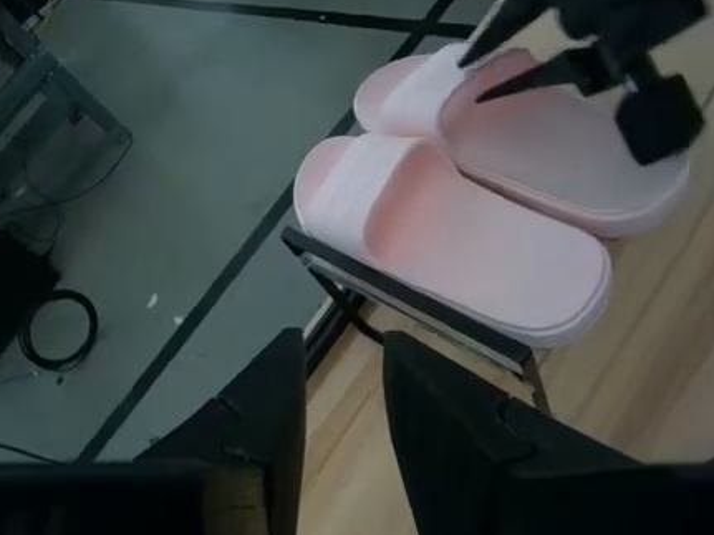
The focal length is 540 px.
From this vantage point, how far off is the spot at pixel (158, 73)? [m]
Its depth is about 2.82 m.
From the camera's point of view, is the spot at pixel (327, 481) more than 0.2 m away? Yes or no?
yes
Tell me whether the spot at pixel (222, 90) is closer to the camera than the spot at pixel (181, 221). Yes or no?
no
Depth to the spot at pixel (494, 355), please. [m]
Estimated at 0.32 m.
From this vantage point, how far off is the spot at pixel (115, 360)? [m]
Around 1.85 m.
